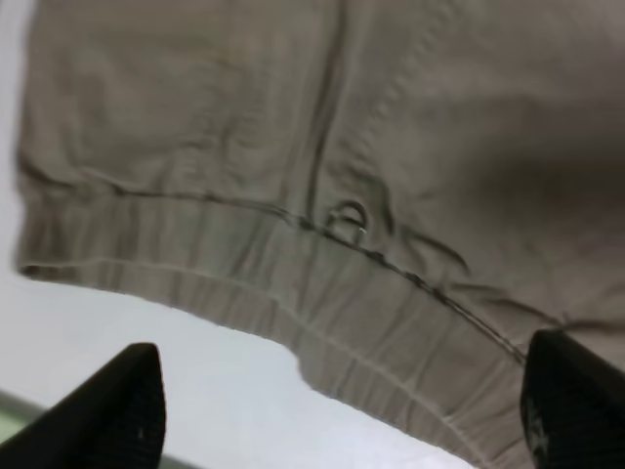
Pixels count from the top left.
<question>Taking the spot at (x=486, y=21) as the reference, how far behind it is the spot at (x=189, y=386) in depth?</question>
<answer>6.1 centimeters more distance.</answer>
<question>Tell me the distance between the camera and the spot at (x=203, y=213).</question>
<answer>Roughly 30.6 centimeters.</answer>
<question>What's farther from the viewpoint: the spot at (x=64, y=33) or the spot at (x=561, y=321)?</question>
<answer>I think the spot at (x=64, y=33).</answer>
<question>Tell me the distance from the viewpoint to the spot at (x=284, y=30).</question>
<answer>Close to 28.9 centimeters.</answer>
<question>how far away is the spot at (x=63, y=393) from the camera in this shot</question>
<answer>Somewhere near 35.4 centimeters.</answer>
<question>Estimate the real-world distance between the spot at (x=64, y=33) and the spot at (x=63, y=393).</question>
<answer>Straight line: 21.4 centimeters.</answer>
